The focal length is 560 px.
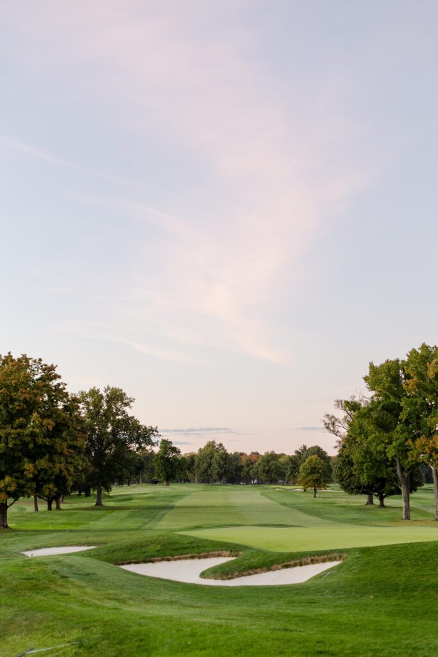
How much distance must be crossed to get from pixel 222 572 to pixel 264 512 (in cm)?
3875

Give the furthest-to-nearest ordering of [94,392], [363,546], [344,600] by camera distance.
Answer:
[94,392]
[363,546]
[344,600]

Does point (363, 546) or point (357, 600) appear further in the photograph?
point (363, 546)

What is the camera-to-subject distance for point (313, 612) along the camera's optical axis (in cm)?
1320

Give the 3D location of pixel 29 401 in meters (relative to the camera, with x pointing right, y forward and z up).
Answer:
(-15.64, 46.06, -6.02)

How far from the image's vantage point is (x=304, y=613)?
42.8 ft

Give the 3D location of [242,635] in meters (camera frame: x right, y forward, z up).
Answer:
(0.43, 10.41, -5.74)

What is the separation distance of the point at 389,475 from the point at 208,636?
50.0 m

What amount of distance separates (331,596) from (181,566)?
10366mm

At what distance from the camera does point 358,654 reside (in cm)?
948

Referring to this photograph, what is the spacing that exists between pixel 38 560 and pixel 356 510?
49591mm

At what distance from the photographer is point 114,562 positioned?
1010 inches

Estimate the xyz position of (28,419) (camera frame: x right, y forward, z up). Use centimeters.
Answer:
(-1589, 4647, -762)

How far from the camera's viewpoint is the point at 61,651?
10.7m

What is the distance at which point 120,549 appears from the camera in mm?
27453

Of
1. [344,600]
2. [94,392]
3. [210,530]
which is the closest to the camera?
[344,600]

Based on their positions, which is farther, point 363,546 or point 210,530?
point 210,530

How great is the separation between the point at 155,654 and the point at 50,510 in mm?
62545

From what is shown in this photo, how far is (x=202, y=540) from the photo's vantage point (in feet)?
93.6

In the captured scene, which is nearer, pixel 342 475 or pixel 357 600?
pixel 357 600

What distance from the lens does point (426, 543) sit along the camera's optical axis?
63.9ft

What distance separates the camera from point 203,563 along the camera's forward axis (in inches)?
974

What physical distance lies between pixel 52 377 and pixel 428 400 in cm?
3249
